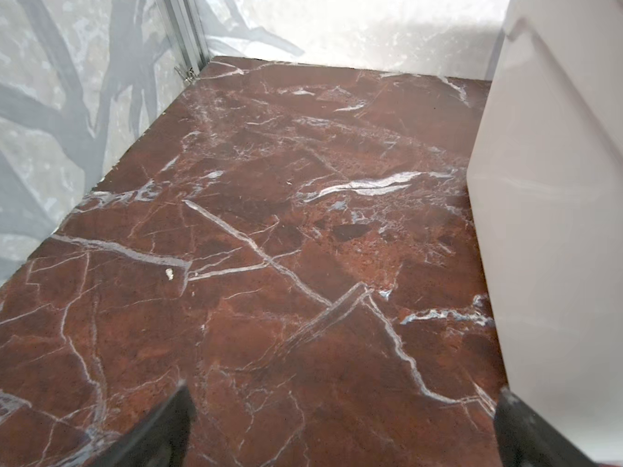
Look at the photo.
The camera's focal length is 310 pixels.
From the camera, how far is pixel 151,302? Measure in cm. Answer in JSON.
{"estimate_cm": 19.9}
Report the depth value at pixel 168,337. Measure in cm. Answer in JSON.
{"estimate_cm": 18.5}
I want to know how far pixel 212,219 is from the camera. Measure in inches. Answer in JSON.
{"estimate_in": 9.3}
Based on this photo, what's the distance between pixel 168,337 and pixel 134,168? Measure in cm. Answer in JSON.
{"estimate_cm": 15.7}
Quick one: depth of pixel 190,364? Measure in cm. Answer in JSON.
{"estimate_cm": 17.4}
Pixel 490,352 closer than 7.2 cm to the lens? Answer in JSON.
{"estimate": false}
